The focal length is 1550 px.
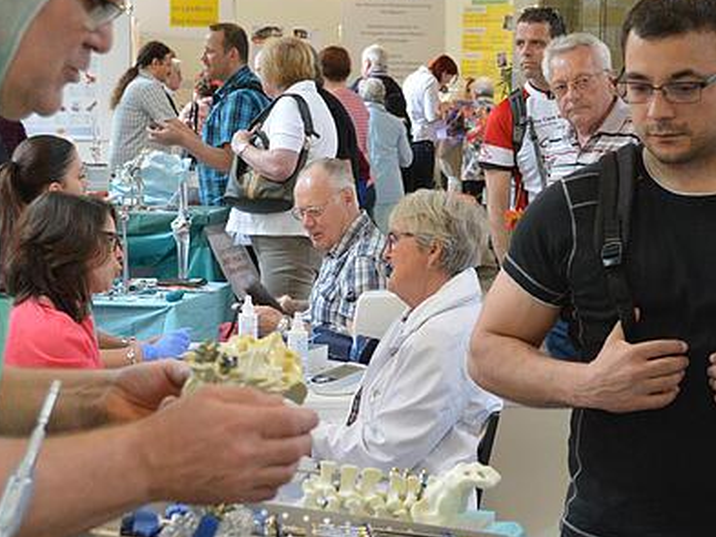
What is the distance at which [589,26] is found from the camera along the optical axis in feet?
46.5

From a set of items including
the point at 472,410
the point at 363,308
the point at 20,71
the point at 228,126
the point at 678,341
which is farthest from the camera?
the point at 228,126

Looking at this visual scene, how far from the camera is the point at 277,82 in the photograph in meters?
8.06

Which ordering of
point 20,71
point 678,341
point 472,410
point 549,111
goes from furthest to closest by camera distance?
point 549,111
point 472,410
point 678,341
point 20,71

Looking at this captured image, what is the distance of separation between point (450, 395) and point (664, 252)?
1370 mm

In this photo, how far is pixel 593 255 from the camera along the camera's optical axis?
2.75 m

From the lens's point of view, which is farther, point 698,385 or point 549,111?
point 549,111

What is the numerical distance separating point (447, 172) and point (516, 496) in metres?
11.2

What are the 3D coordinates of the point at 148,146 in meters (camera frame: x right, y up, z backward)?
(-1.26, 0.73, -9.33)

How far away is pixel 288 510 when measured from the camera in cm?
253

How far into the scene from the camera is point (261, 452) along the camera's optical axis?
58.9 inches

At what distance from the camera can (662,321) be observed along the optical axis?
2.72 m

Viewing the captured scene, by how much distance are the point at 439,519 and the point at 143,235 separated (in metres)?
5.80

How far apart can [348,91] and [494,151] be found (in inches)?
108

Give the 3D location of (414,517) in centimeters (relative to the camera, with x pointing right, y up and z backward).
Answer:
(10, -44, -276)

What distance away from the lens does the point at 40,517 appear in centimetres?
141

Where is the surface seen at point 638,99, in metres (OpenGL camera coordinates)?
(0.49, 0.30, -2.73)

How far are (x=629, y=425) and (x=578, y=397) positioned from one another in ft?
0.35

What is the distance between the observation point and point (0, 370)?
6.00 ft

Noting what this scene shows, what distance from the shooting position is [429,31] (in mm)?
21687

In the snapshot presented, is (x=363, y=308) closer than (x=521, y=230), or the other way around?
(x=521, y=230)

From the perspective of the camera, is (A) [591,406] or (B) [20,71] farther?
(A) [591,406]

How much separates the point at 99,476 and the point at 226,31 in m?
7.57
